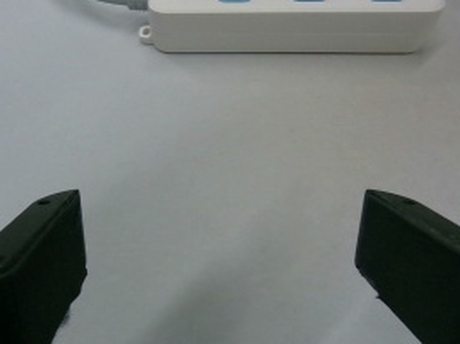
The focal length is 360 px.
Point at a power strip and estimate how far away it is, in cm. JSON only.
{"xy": [209, 17], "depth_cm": 20.2}
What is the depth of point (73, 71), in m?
0.221
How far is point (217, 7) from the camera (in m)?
0.202
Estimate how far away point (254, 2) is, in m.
0.203
